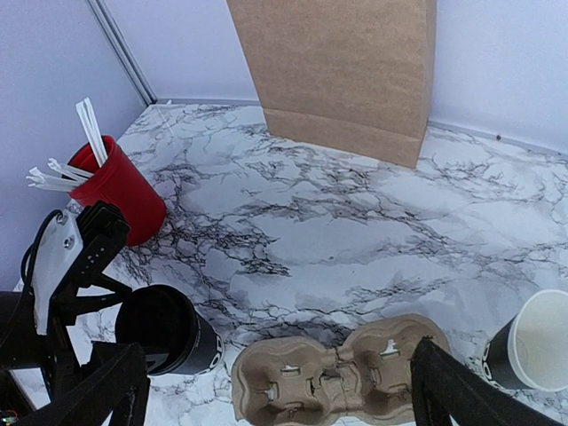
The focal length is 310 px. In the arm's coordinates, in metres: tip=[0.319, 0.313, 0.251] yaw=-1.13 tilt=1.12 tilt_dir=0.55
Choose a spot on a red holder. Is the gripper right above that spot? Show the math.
Red holder: at (117, 184)
Spot straight below the gripper: (327, 393)
Gap right in the picture ≈ -0.253 m
Gap up in the picture ≈ 0.249 m
Picture right, in the arm's axes = (cos(yaw), sin(yaw)) = (cos(-1.13), sin(-1.13)) = (0.427, -0.904)
Picture up, in the arm's axes = (-sin(yaw), cos(yaw)) = (0.904, 0.427)
Move = gap right * picture right + gap up * picture up = -0.253 * (0.427, -0.904) + 0.249 * (0.904, 0.427) = (0.117, 0.335) m
Goal = tip + move = (0.319, 0.313) + (0.117, 0.335) = (0.436, 0.648) m
Distance to move = sqrt(0.117^2 + 0.335^2) = 0.355 m
Lined up (within 0.02 m)? 0.355 >= 0.02, so no
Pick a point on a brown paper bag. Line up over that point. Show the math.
Brown paper bag: at (342, 68)
Spot straight below the gripper: (327, 393)
Gap right in the picture ≈ 0.067 m
Gap up in the picture ≈ 0.334 m
Picture right, in the arm's axes = (cos(yaw), sin(yaw)) = (cos(-1.13), sin(-1.13)) = (0.427, -0.904)
Picture up, in the arm's axes = (-sin(yaw), cos(yaw)) = (0.904, 0.427)
Move = gap right * picture right + gap up * picture up = 0.067 * (0.427, -0.904) + 0.334 * (0.904, 0.427) = (0.331, 0.082) m
Goal = tip + move = (0.319, 0.313) + (0.331, 0.082) = (0.650, 0.395) m
Distance to move = sqrt(0.331^2 + 0.082^2) = 0.341 m
Lined up to begin with (within 0.02 m)? 0.341 >= 0.02, so no
